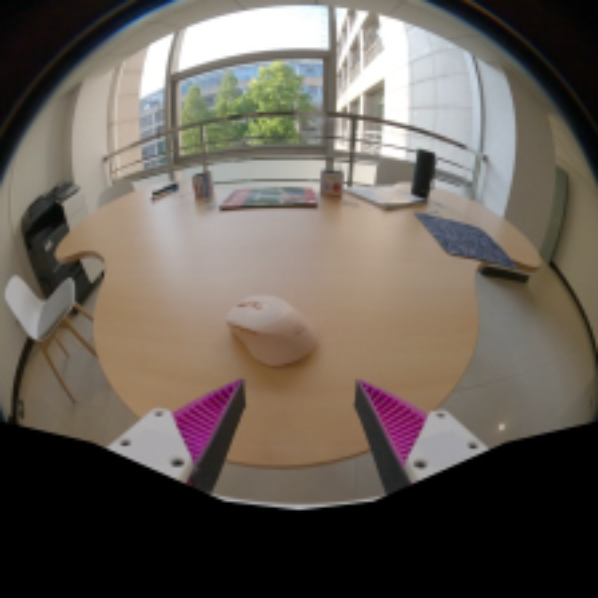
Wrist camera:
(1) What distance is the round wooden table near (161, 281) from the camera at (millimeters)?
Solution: 352 millimeters.
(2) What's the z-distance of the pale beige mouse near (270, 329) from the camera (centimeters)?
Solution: 23.1 centimeters.
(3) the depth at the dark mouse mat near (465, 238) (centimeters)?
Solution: 51.7 centimeters.
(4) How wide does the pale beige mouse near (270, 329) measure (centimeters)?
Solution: 9.0 centimeters.
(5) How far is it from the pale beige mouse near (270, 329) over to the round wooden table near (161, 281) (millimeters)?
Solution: 249 millimeters.
